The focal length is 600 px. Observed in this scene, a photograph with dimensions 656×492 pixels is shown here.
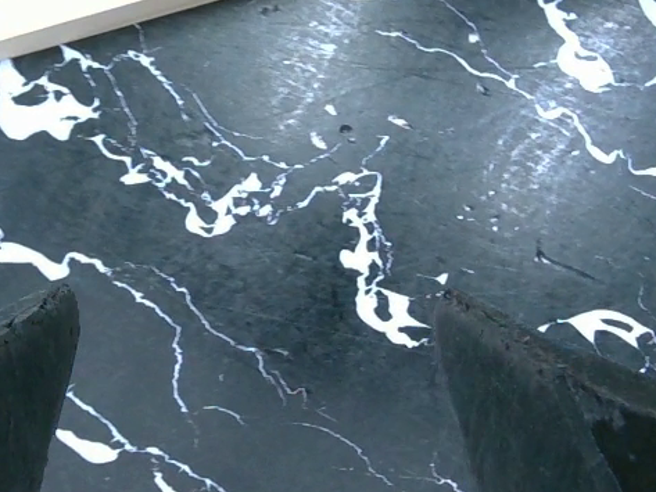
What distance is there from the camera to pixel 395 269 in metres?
0.215

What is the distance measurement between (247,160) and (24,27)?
89 millimetres

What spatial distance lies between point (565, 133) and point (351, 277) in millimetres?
87

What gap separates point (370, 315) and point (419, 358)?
0.91 inches

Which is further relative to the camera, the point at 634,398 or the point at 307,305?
the point at 307,305

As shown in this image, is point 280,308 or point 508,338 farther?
point 280,308

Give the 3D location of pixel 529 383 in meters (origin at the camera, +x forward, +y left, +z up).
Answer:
(0.102, -0.032, -0.022)

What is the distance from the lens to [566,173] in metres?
0.211

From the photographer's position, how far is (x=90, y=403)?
0.222 m

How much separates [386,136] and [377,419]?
10.1cm

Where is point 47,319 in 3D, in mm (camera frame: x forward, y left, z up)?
(124, 61, -16)

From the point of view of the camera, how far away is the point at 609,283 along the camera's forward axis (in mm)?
216

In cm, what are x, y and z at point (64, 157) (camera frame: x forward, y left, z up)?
(21.1, 9.7, 3.3)

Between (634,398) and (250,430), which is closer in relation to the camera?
(634,398)

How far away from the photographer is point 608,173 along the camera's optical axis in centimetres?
21.1

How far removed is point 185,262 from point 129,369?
0.046 metres

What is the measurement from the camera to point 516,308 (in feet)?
0.711

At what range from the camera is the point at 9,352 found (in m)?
0.104

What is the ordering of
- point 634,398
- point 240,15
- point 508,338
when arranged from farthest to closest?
point 240,15 → point 508,338 → point 634,398

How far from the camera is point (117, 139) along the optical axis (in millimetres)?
211

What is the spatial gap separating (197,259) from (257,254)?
0.072ft

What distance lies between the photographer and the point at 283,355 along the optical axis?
0.219m

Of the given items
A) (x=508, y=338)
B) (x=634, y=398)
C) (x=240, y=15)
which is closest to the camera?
(x=634, y=398)
